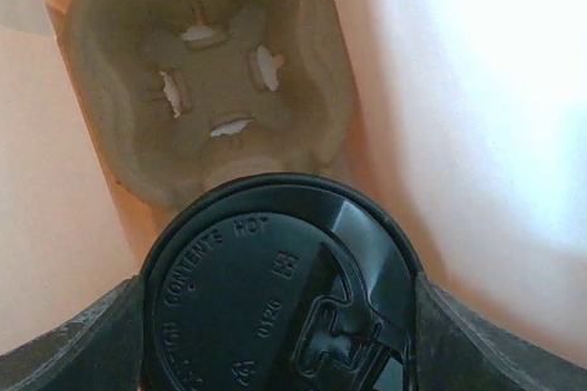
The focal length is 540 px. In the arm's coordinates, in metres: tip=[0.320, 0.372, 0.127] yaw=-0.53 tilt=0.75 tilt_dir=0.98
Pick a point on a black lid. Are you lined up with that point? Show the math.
Black lid: pixel (279, 389)
Going straight down, the gripper lands at: (279, 284)
Gap right in the image ~ 0.000 m
Gap up in the image ~ -0.027 m
Image right, in the arm's axes = (cos(yaw), sin(yaw)) = (cos(-0.53), sin(-0.53)) = (0.863, -0.506)
Image up, in the arm's axes = (-sin(yaw), cos(yaw)) = (0.506, 0.863)
Move = gap right * image right + gap up * image up = 0.000 * (0.863, -0.506) + (-0.027) * (0.506, 0.863) = (-0.014, -0.023) m
Goal = tip + move = (0.320, 0.372) + (-0.014, -0.023) = (0.306, 0.349) m
Length of the move = sqrt((-0.014)**2 + (-0.023)**2) = 0.027 m
Lined up (within 0.02 m)? 0.027 >= 0.02, so no
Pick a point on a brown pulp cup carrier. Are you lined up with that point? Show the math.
Brown pulp cup carrier: pixel (202, 50)
Going straight down, the gripper lands at: (279, 284)
Gap right in the image ~ -0.027 m
Gap up in the image ~ 0.077 m
Image right, in the arm's axes = (cos(yaw), sin(yaw)) = (cos(-0.53), sin(-0.53)) = (0.863, -0.506)
Image up, in the arm's axes = (-sin(yaw), cos(yaw)) = (0.506, 0.863)
Move = gap right * image right + gap up * image up = -0.027 * (0.863, -0.506) + 0.077 * (0.506, 0.863) = (0.016, 0.080) m
Goal = tip + move = (0.320, 0.372) + (0.016, 0.080) = (0.336, 0.452) m
Length of the move = sqrt(0.016**2 + 0.080**2) = 0.082 m
Lined up (within 0.02 m)? 0.082 >= 0.02, so no
